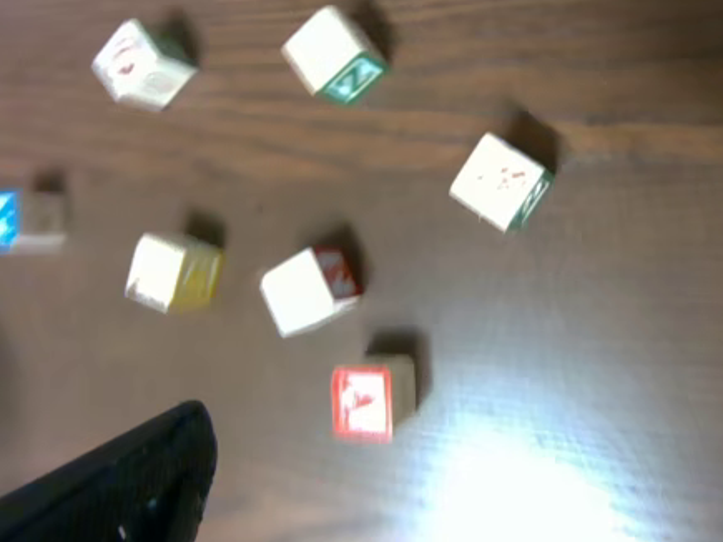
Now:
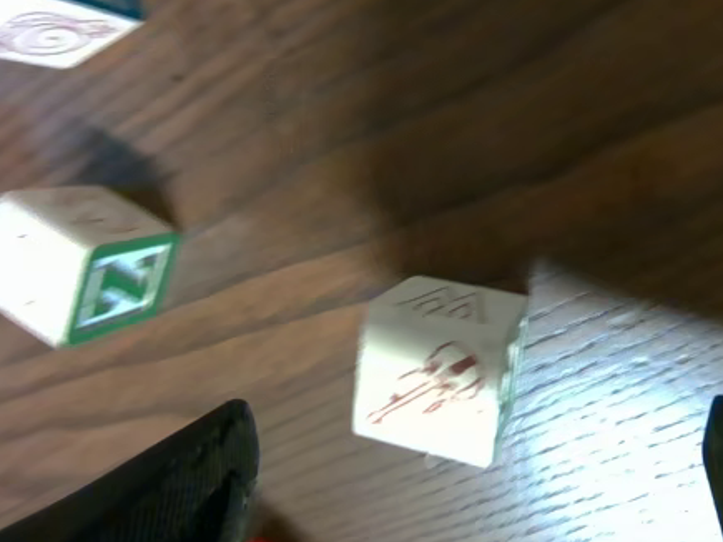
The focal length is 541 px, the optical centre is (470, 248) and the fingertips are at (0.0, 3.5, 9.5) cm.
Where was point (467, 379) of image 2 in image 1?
[518, 180]
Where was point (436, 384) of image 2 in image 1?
[502, 178]
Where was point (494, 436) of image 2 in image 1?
[517, 210]
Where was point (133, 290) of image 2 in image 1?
[354, 84]
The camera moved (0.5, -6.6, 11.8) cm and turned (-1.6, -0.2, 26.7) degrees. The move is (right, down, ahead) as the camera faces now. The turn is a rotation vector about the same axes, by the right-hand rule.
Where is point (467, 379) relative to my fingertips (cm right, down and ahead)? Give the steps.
In image 1: (518, 180)
Lens distortion: small
Without the rotation = (518, 180) rotated by (1.6, 0.2, -26.7) degrees = (481, 150)
Shift in y = 150 - 379 = -229 px
Pixels from centre = 150 - 248 = -98 px
Depth = (focal length * move down - pixels from centre * move ahead) / shift = (541 * (-6.6) - (-98) * 11.8) / (-229) = (-3570.6 - (-1156.4)) / (-229) = -2414.2 / (-229) = 10.5 cm
Right of the camera = (x - centre x) * depth / focal length = (467 - 470) * 10.5 / 541 = -0.1 cm
Down from the camera = (y - centre y) * depth / focal length = (379 - 248) * 10.5 / 541 = 2.5 cm
Offset = (right, down, depth) - fingertips = (-0.1, 2.5, 10.5) - (0.0, 3.5, 9.5) = (-0.1, -1.0, 1.0) cm
Between the fingers? maybe
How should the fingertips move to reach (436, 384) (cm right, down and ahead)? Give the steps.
In image 1: (502, 178)
Lens distortion: small
Without the rotation = (502, 178) rotated by (1.6, 0.2, -26.7) degrees = (465, 156)
Shift in y = 156 - 384 = -228 px
Pixels from centre = 156 - 248 = -92 px
Depth = (focal length * move down - pixels from centre * move ahead) / shift = (541 * (-6.6) - (-92) * 11.8) / (-228) = (-3570.6 - (-1085.6)) / (-228) = -2485 / (-228) = 10.9 cm
Right of the camera = (x - centre x) * depth / focal length = (436 - 470) * 10.9 / 541 = -0.7 cm
Down from the camera = (y - centre y) * depth / focal length = (384 - 248) * 10.9 / 541 = 2.7 cm
Offset = (right, down, depth) - fingertips = (-0.7, 2.7, 10.9) - (0.0, 3.5, 9.5) = (-0.7, -0.8, 1.4) cm
Between the fingers? no
